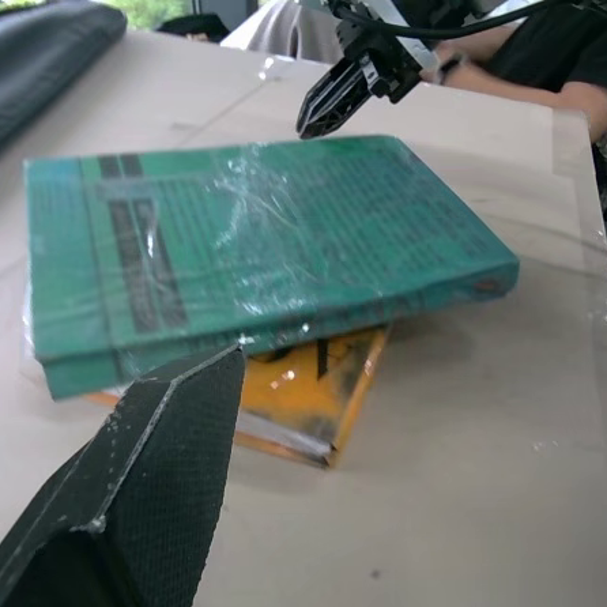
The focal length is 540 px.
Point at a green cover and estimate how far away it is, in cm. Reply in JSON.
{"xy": [170, 255], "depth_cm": 26.4}
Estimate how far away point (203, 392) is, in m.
0.08
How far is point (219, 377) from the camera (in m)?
0.09
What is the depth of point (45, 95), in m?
0.46
